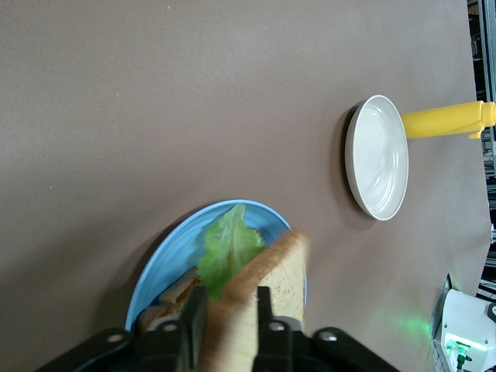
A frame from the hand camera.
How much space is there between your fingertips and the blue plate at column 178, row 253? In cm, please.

approx. 10.5 cm

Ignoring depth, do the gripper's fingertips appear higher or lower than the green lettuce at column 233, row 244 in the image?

lower

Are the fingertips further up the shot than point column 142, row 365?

yes

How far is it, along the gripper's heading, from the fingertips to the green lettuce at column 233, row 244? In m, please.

approx. 0.097 m

